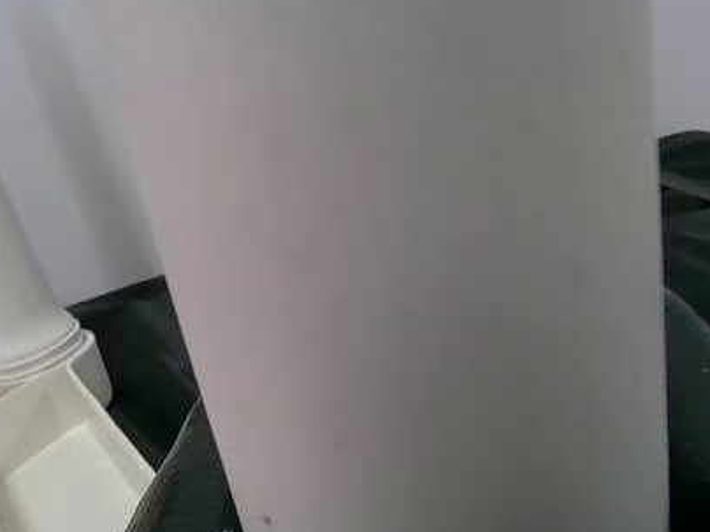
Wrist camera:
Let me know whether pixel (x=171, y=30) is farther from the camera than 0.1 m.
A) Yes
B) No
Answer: B)
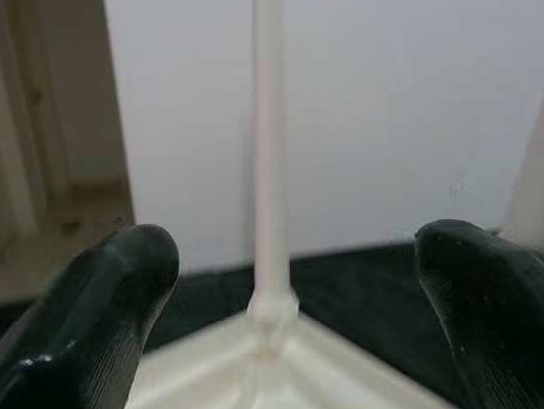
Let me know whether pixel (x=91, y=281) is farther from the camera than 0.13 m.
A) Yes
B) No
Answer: B)
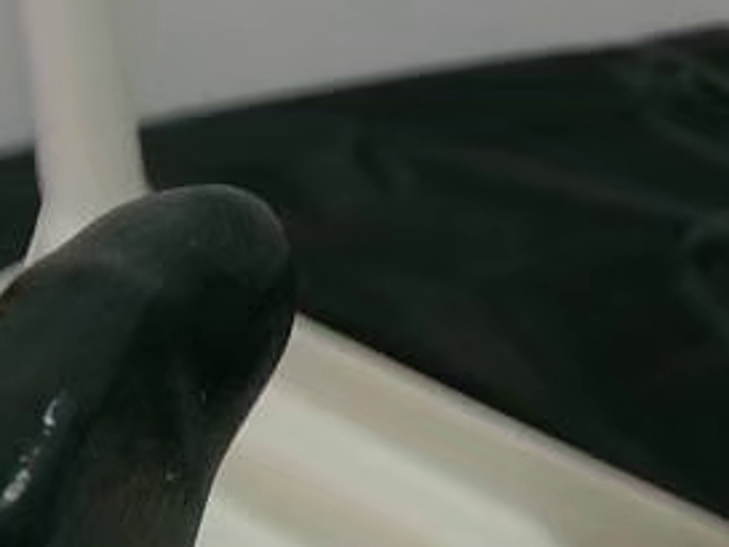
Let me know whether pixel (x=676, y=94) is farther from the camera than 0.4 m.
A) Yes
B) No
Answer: A)
